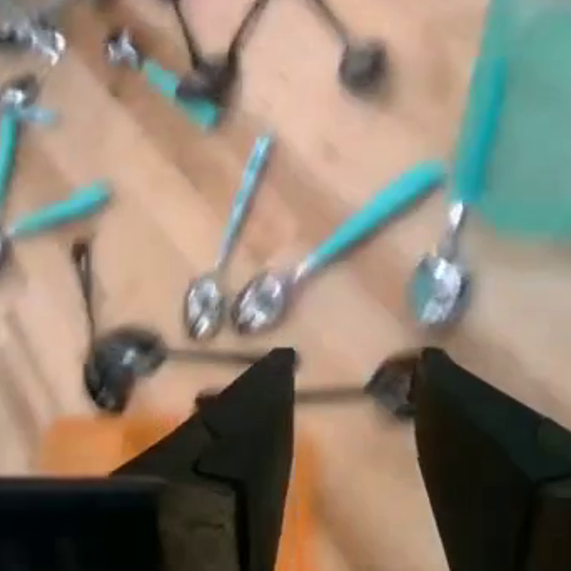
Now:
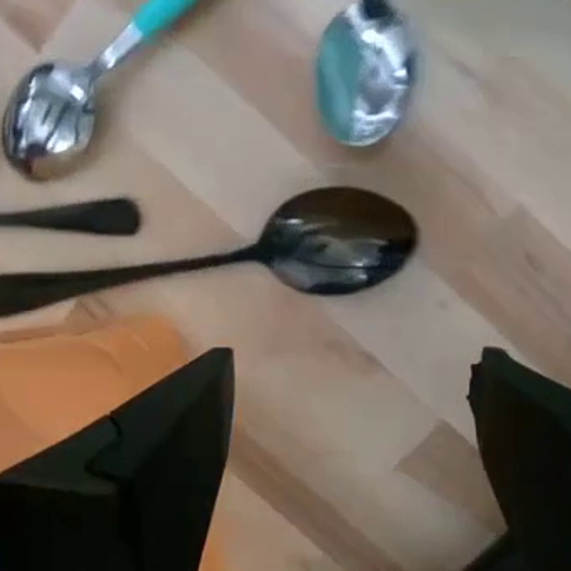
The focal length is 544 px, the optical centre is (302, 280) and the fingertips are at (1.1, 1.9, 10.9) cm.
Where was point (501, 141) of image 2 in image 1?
[529, 334]
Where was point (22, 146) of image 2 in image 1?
[240, 317]
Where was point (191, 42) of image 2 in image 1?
[347, 266]
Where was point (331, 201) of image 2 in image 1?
[414, 359]
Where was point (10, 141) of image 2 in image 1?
[235, 314]
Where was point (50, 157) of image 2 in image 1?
[254, 324]
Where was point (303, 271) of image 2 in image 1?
[393, 401]
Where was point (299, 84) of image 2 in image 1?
[403, 293]
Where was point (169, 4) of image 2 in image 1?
[336, 245]
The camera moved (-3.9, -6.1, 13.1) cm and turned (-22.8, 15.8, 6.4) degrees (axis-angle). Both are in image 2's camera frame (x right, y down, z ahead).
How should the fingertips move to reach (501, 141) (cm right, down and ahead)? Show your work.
Same point in image 1: (529, 334)
Lens distortion: small
With the camera's turn undone = (529, 334) rotated by (22.8, -15.8, -6.4) degrees = (365, 98)
Parallax in x = 365 - 501 = -136 px
Pixels from centre = 365 - 302 = 63 px
Depth = (focal length × move right - pixels from centre × move ahead) / parallax = (544 × (-3.9) - 63 × 13.1) / (-136) = (-2121.6 - 825.3) / (-136) = -2946.9 / (-136) = 21.7 cm
Right of the camera = (x - centre x) × depth / focal length = (501 - 302) × 21.7 / 544 = 7.9 cm
Down from the camera = (y - centre y) × depth / focal length = (141 - 280) × 21.7 / 544 = -5.5 cm
Offset = (right, down, depth) - fingertips = (7.9, -5.5, 21.7) - (1.1, 1.9, 10.9) = (6.8, -7.4, 10.8) cm
Between the fingers? no
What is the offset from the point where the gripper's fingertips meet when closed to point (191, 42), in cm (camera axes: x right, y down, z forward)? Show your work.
Same point in image 1: (347, 266)
Lens distortion: small, but the parallax is too slight for a reliable depth
Depth by eye ≈ 22.3 cm
Right of the camera = (x - centre x) × depth / focal length = (191 - 302) × 22.3 / 544 = -4.6 cm
Down from the camera = (y - centre y) × depth / focal length = (42 - 280) × 22.3 / 544 = -9.8 cm
Offset = (right, down, depth) - fingertips = (-4.6, -9.8, 22.3) - (1.1, 1.9, 10.9) = (-5.7, -11.7, 11.4) cm
Between the fingers? no
